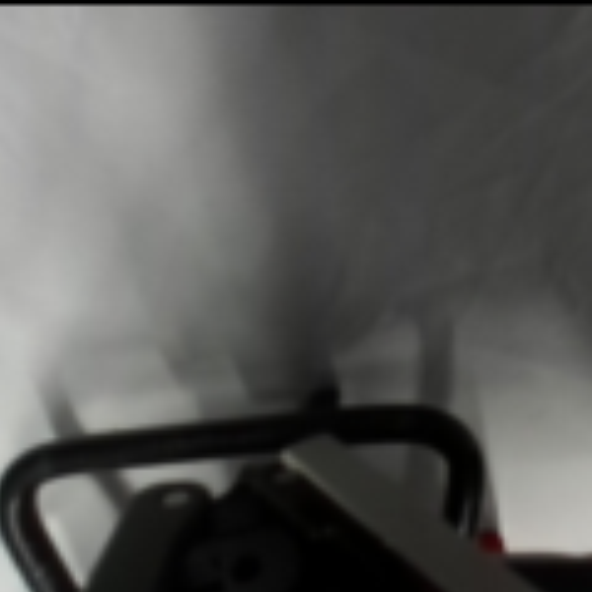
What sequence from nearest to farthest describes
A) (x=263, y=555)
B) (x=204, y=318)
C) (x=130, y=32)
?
(x=263, y=555) < (x=130, y=32) < (x=204, y=318)

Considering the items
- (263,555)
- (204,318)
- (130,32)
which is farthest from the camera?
(204,318)

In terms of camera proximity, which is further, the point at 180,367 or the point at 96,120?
the point at 180,367

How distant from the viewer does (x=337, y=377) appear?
0.15 m

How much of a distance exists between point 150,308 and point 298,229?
1.60 inches

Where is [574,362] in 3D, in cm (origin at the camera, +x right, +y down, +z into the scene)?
(6.9, 1.7, 14.1)

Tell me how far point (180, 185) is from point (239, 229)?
1.5 centimetres

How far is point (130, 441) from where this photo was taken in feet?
0.49

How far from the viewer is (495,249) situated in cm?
13.2

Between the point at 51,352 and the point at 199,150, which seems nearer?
the point at 199,150

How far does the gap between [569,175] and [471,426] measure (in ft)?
0.22

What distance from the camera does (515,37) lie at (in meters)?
0.12

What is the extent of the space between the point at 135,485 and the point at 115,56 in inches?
4.24

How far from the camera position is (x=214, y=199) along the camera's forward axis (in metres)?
0.14

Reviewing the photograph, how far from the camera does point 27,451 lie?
0.15 meters

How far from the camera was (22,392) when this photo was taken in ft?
0.53

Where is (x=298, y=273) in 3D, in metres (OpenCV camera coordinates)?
(0.001, -0.005, 0.140)

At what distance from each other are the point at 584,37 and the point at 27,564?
0.17 m

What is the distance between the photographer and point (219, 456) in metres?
0.14

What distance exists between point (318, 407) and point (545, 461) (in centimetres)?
6.4

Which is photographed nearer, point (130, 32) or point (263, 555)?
point (263, 555)

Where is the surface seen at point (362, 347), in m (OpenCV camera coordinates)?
(0.016, 0.013, 0.145)

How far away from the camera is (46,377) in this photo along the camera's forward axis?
0.16 metres
